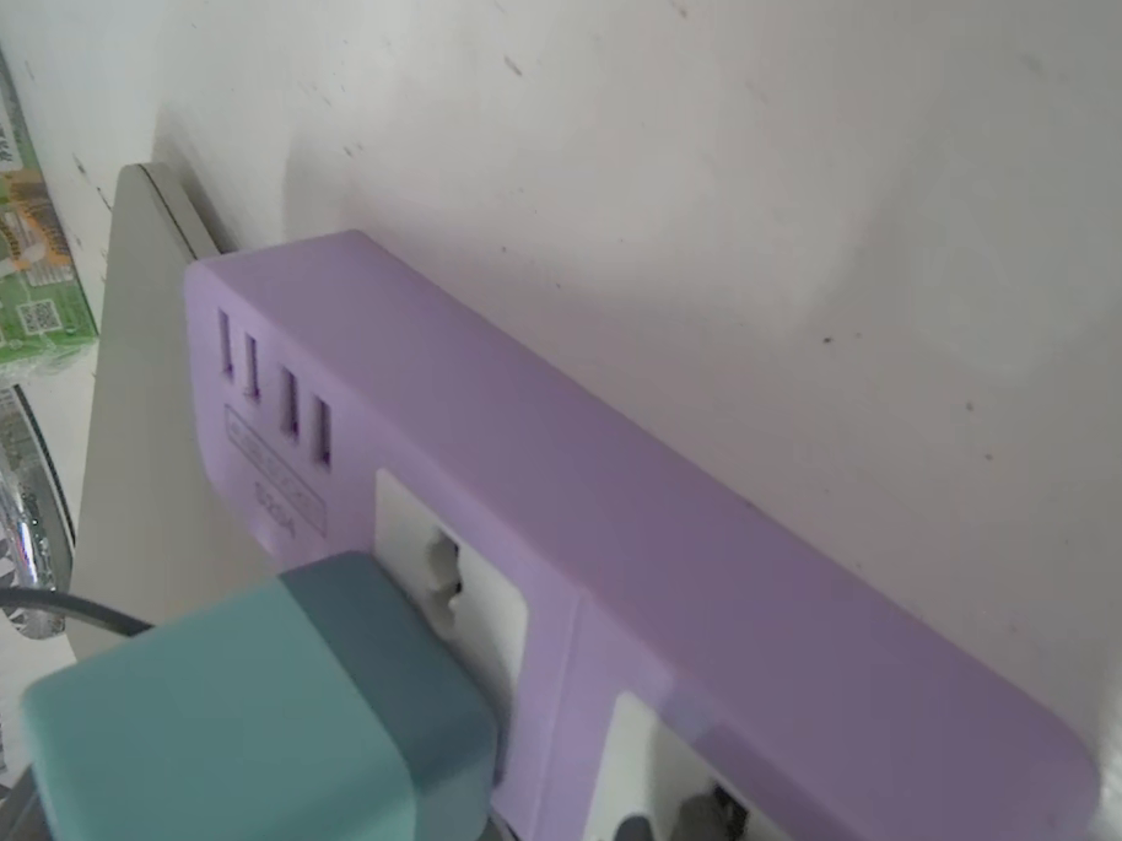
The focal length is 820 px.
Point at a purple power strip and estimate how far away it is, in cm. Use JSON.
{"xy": [880, 745], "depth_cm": 8.5}
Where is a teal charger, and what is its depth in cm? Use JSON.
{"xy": [266, 750], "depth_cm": 10.3}
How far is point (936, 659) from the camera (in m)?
0.096
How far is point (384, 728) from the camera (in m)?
0.107
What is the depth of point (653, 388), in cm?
12.2
